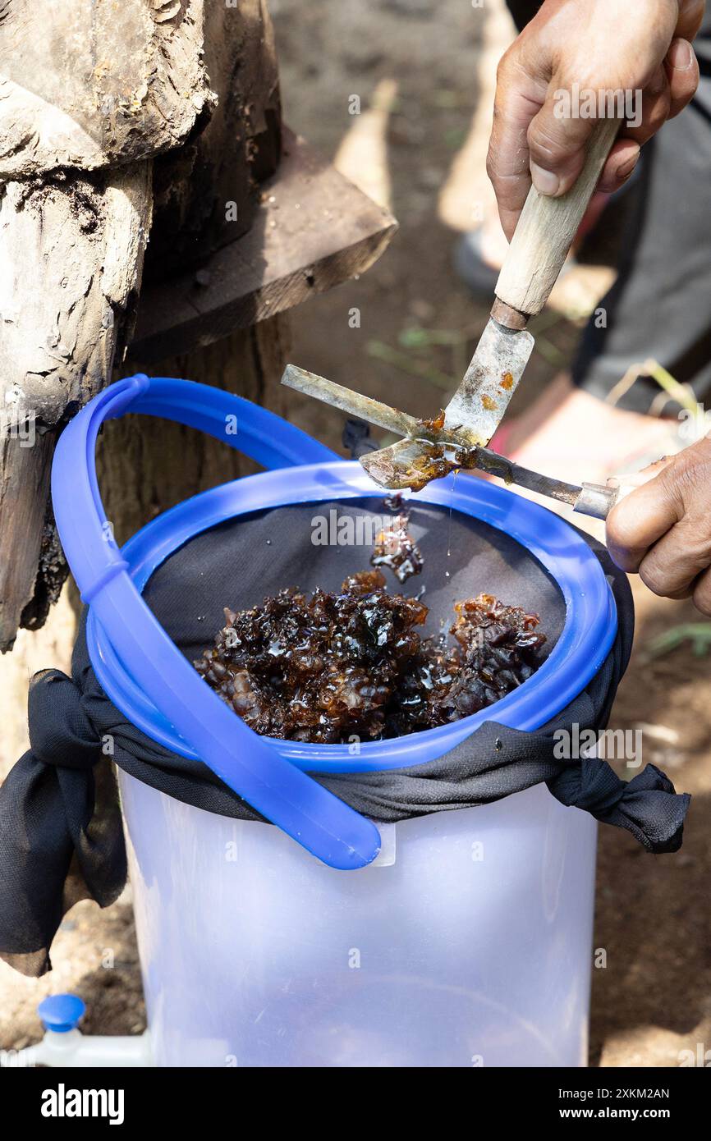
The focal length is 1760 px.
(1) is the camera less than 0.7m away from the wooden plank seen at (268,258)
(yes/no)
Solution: no
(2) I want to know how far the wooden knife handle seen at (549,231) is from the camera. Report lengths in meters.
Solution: 0.845
